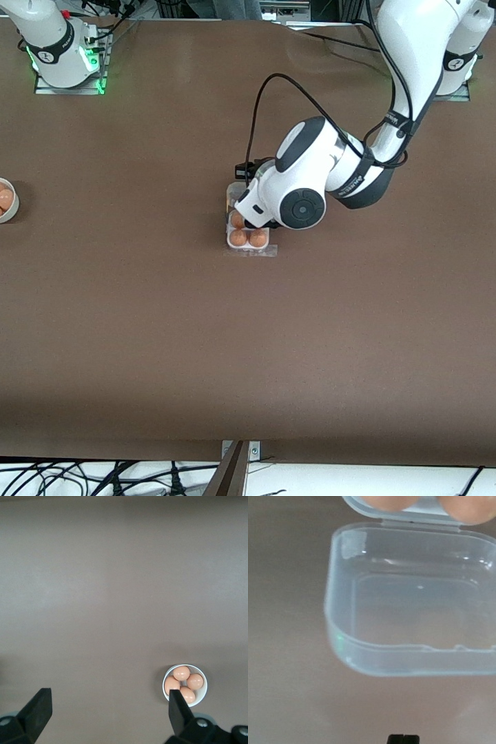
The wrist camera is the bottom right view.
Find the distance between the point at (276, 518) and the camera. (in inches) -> Roughly 9.0 in
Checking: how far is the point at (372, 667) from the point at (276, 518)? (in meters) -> Roughly 0.141 m
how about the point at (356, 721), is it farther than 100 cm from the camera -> Nope
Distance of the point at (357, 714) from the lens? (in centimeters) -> Roughly 41.5 cm
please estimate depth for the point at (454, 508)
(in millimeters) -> Roughly 167 mm
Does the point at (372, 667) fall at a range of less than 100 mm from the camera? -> Nope
